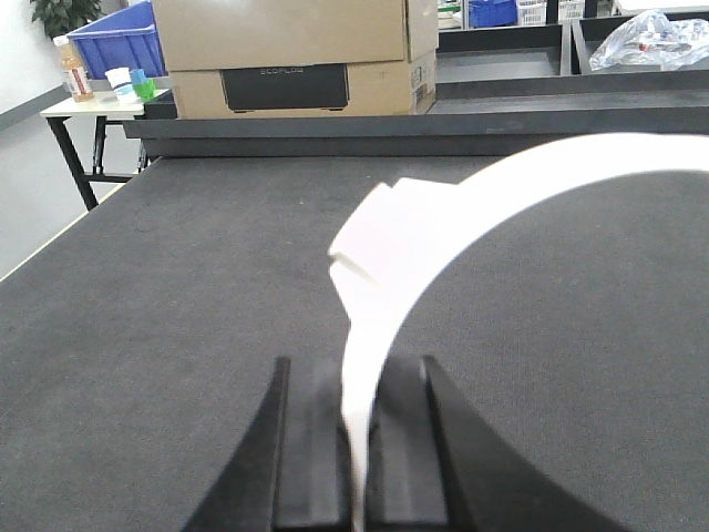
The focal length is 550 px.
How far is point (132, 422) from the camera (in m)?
0.54
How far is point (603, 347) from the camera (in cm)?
53.5
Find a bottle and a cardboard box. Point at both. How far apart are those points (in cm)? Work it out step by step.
Bottle: pixel (78, 82), depth ~ 168.1 cm
Cardboard box: pixel (384, 88), depth ~ 93.0 cm
Gap across the image ~ 92.1 cm
Depth gap = 168.1 - 93.0 = 75.1 cm
Straight-line distance = sqrt(gap across the image**2 + depth gap**2) = sqrt(92.1**2 + 75.1**2) = 118.8 cm
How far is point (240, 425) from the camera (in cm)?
51.6
